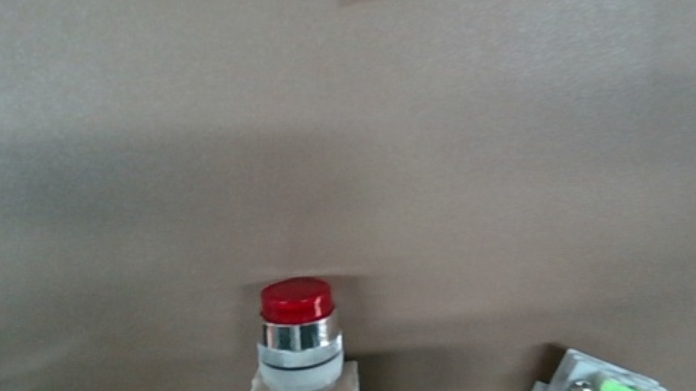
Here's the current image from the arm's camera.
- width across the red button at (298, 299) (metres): 0.02
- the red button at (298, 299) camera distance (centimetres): 17
